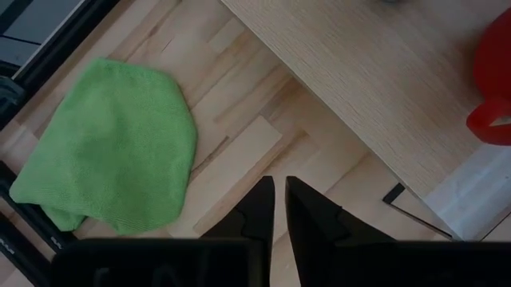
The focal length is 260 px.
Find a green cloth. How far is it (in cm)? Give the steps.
Position in the image: (105, 172)
Opposite edges: (86, 216), (168, 77)
Span in pixels = √((168 − 86)² + (216 − 77)²) = 161 px
Physical span ≈ 19.3 cm
Depth = focal length × physical span ÷ span in pixels = 260 × 19.3 ÷ 161 = 31.2 cm
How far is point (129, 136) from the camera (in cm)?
34.5
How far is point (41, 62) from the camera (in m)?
0.346
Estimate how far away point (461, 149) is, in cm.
19.1
